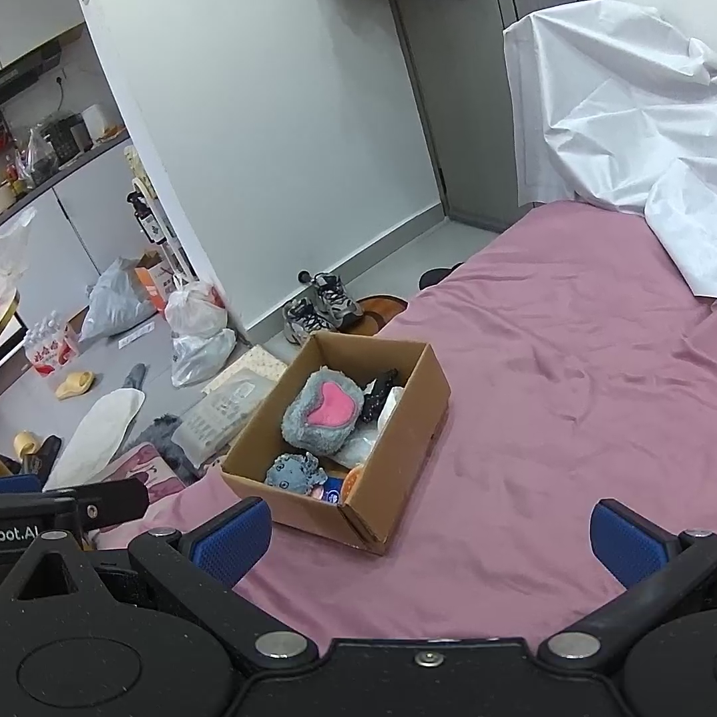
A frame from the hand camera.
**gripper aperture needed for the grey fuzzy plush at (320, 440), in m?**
0.064

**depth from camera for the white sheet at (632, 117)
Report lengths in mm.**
774

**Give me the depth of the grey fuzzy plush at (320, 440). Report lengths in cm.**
48.3

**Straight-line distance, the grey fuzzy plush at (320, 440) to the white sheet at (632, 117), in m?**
0.785

